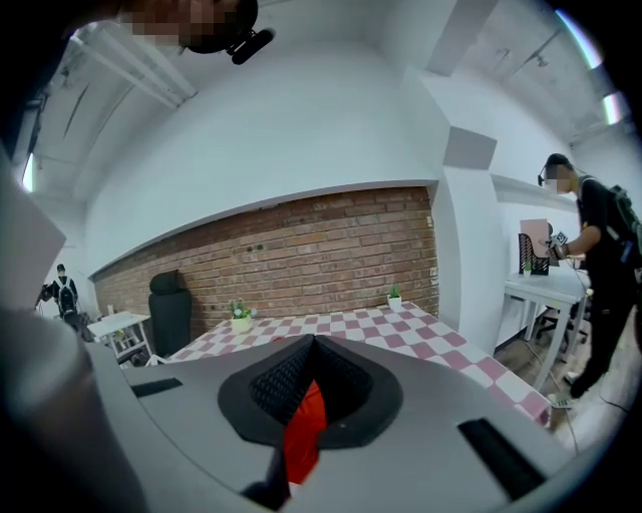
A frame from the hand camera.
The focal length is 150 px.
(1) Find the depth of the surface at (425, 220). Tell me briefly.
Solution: Along the camera's viewing axis, the surface at (425, 220) is 785mm out.
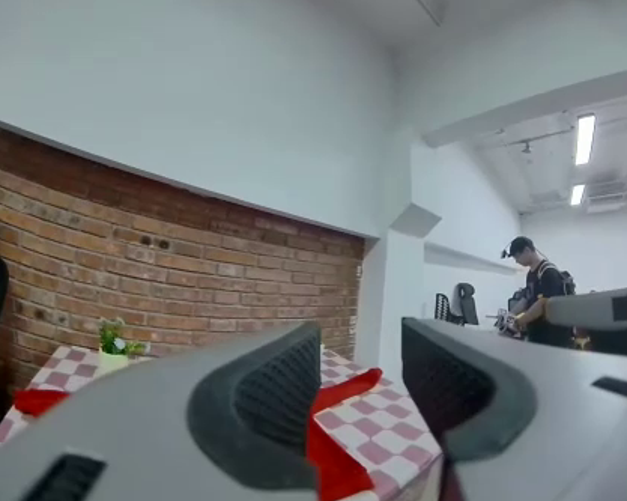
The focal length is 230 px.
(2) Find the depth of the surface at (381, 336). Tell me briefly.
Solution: Along the camera's viewing axis, the surface at (381, 336) is 1242mm out.
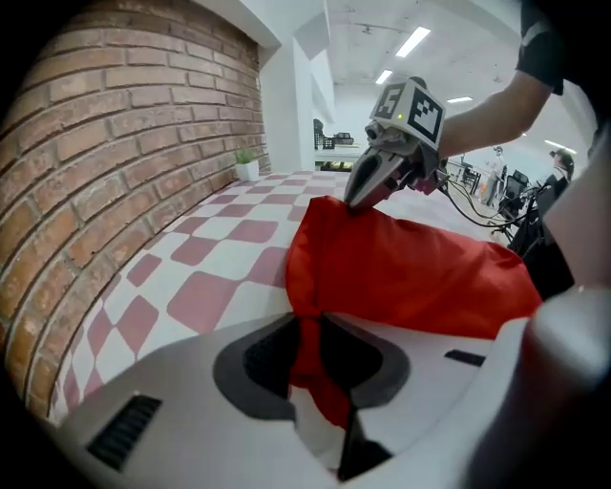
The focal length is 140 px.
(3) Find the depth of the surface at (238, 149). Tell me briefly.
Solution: Along the camera's viewing axis, the surface at (238, 149) is 505mm out.
